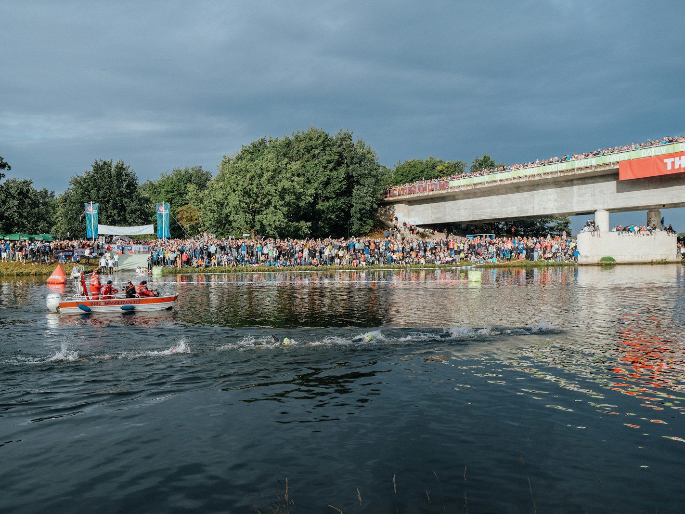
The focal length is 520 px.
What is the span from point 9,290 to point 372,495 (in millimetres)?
34959

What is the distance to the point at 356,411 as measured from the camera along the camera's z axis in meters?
9.91

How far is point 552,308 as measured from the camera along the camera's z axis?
22.5 m

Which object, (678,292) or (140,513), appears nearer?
(140,513)

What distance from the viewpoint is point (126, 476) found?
7391mm

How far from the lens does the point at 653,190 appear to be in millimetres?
51089

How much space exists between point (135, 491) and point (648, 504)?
665cm

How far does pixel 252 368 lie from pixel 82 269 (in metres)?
16.8

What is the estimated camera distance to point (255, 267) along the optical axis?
48.9 meters

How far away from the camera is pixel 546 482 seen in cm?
707

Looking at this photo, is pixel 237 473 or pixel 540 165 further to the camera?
pixel 540 165

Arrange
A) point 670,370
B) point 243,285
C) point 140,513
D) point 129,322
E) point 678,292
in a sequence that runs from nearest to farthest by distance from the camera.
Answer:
point 140,513
point 670,370
point 129,322
point 678,292
point 243,285

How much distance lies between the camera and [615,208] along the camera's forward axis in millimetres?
54287

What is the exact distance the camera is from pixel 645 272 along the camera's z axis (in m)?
42.8

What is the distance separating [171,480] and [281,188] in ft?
183

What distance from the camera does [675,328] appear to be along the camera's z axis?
57.4 ft

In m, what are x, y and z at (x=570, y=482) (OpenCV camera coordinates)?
(3.10, 3.07, 7.05)

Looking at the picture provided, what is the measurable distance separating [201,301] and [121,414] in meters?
17.0

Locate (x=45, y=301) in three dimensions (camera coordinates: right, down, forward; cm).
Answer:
(-1573, 237, 2717)

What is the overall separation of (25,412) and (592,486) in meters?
10.0

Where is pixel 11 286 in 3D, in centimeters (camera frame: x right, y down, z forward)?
(-2339, 211, 3627)

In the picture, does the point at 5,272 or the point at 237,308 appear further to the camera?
the point at 5,272

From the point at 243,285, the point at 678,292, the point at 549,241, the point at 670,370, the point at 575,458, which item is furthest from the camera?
the point at 549,241
